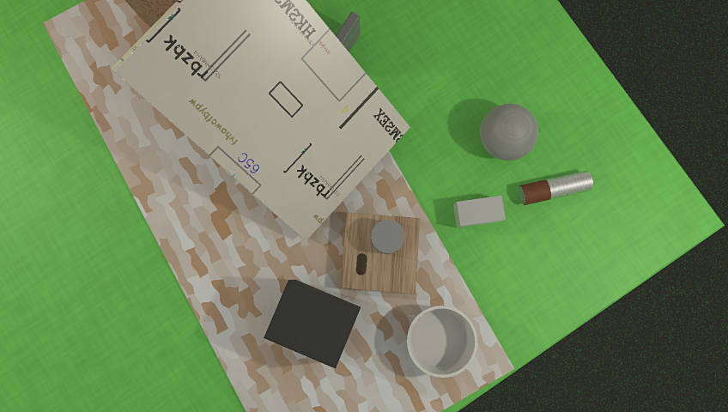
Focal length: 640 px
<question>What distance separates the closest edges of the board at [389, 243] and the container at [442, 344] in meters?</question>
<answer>0.02 metres.</answer>
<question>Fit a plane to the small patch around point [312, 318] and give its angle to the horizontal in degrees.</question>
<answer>0 degrees.</answer>
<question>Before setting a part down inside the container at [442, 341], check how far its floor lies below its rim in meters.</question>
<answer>0.03 metres.</answer>
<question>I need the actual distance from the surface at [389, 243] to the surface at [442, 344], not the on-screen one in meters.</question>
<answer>0.12 metres.</answer>
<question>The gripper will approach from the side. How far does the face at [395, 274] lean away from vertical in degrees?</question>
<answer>90 degrees.</answer>
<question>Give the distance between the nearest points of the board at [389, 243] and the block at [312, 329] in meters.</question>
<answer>0.01 metres.</answer>
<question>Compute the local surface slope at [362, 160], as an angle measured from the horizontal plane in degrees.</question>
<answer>39 degrees.</answer>
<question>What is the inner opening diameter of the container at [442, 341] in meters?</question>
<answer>0.06 metres.</answer>
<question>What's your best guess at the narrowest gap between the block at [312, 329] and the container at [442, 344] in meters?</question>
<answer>0.05 metres.</answer>
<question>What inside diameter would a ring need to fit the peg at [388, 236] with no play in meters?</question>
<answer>0.03 metres.</answer>
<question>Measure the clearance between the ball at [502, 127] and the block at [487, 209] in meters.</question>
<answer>0.04 metres.</answer>
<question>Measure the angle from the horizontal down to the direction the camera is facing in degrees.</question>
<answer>84 degrees.</answer>
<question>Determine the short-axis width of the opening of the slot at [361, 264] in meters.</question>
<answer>0.01 metres.</answer>
